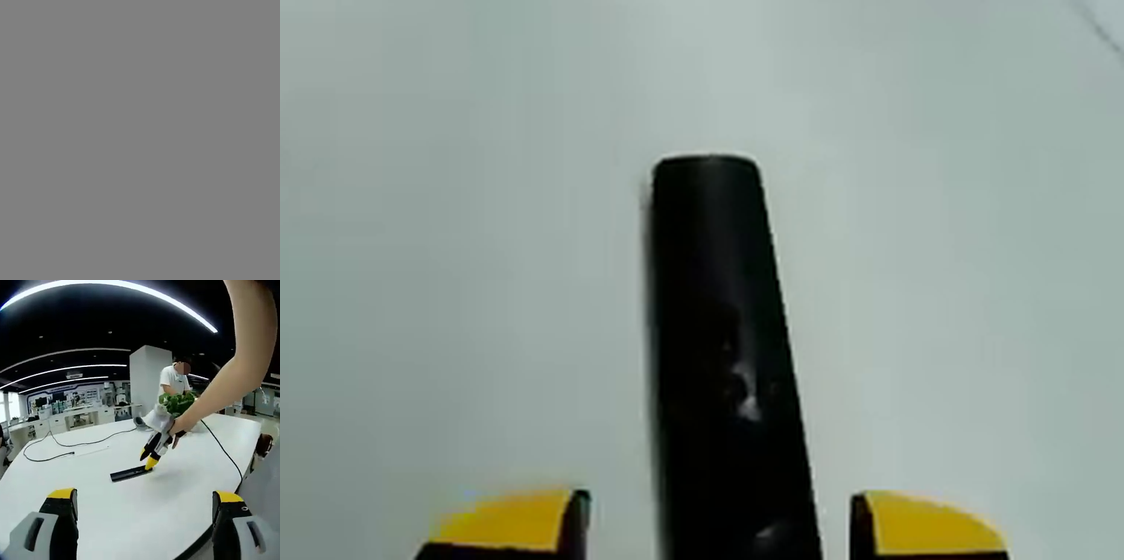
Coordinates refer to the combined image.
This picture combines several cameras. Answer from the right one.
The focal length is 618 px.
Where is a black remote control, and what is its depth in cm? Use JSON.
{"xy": [734, 397], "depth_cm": 16.3}
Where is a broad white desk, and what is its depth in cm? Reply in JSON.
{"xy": [360, 112], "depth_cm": 24.7}
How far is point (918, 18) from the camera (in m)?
0.304
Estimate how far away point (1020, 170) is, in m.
0.241
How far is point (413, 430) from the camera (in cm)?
16.5
